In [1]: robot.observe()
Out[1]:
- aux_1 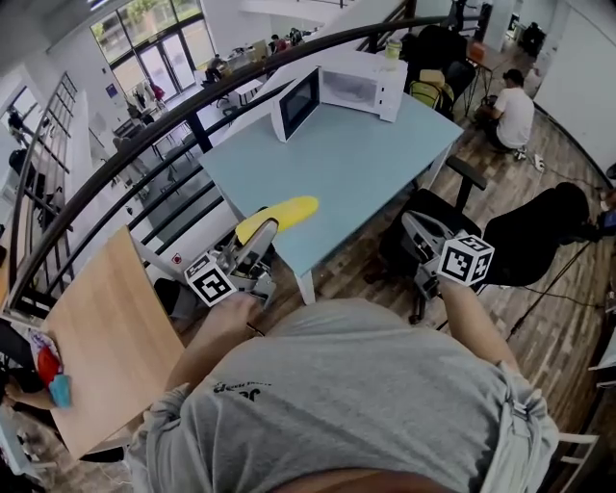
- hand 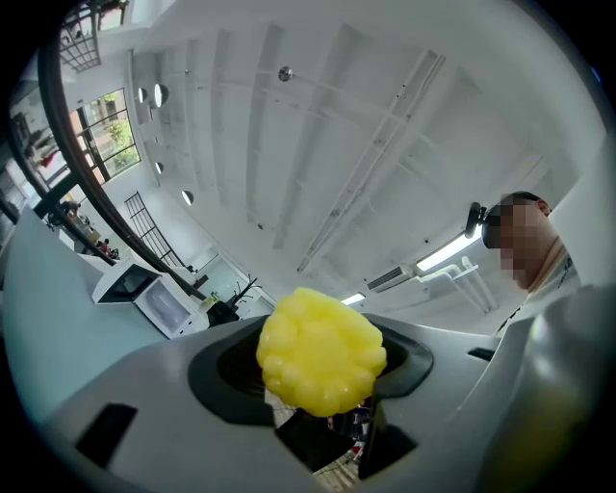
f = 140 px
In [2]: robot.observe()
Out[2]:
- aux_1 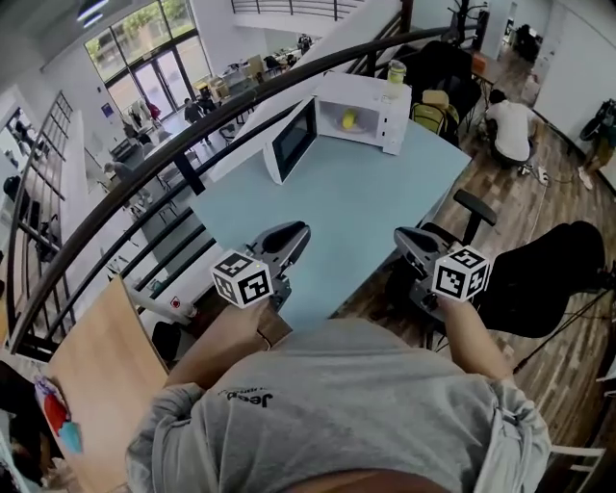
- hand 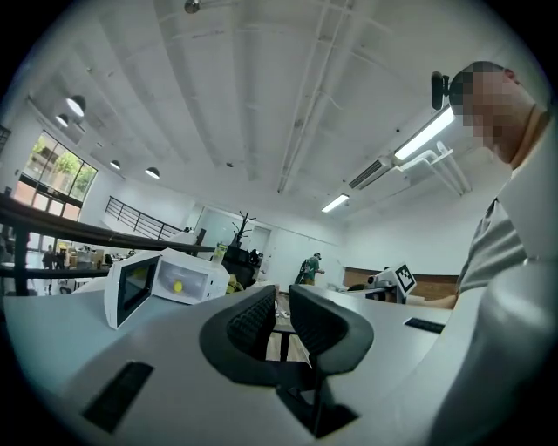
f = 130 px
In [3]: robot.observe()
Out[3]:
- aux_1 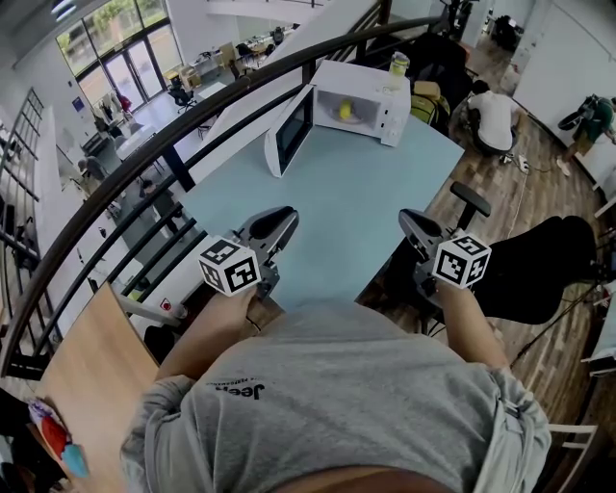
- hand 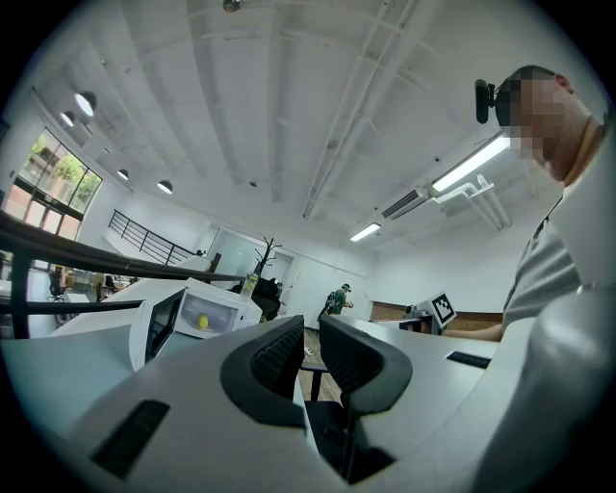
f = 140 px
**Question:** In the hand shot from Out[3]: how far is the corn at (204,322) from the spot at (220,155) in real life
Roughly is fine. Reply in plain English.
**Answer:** It's about 4.2 metres.

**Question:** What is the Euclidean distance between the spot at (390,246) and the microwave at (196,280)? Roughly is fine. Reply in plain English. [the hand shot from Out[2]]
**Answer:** ~3.8 metres

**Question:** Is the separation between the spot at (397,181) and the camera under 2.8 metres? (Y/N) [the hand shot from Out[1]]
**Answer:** Y.

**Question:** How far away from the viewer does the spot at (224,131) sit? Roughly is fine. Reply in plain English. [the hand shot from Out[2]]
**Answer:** About 2.8 metres.

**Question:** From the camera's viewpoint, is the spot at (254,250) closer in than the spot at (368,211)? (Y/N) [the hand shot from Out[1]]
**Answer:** N.

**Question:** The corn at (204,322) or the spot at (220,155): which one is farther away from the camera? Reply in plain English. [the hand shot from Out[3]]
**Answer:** The more distant is the spot at (220,155).

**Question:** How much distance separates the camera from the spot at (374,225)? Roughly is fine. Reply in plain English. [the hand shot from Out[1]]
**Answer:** Somewhere near 2.5 metres.

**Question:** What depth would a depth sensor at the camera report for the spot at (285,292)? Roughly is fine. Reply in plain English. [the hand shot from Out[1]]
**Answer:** The camera is 4.5 metres from the spot at (285,292).

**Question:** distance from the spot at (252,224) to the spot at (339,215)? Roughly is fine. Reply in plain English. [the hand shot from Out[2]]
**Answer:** Around 3.3 metres, point to point.

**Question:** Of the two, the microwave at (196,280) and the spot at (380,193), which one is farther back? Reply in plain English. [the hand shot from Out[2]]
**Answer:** My answer is the spot at (380,193).

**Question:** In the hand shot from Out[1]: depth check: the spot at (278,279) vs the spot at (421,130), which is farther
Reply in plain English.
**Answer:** The spot at (278,279), it's more distant.

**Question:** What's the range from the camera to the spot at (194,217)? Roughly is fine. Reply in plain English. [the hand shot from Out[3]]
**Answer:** The camera is 4.1 metres from the spot at (194,217).

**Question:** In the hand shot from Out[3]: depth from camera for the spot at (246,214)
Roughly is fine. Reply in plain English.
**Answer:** I'd estimate 4.5 metres.

